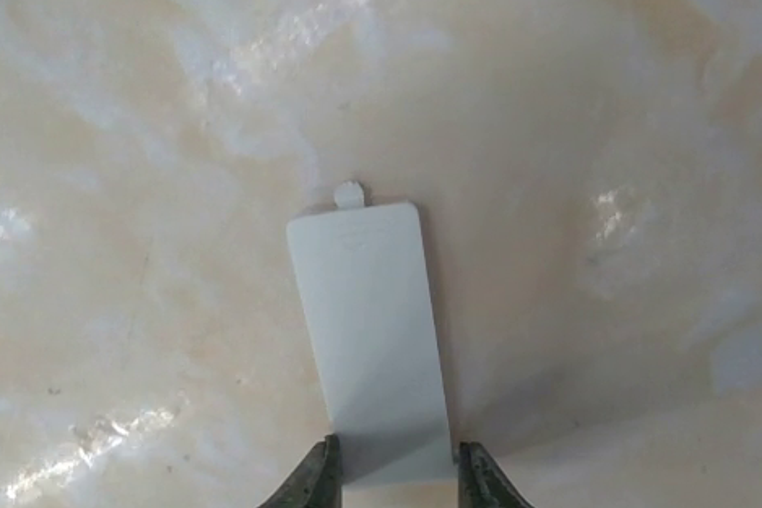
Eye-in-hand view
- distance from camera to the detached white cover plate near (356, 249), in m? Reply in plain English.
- The detached white cover plate near (356, 249) is at a depth of 0.130 m.
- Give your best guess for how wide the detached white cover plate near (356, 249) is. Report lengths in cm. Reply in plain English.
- The physical width of the detached white cover plate near (356, 249) comes out to 2.4 cm.
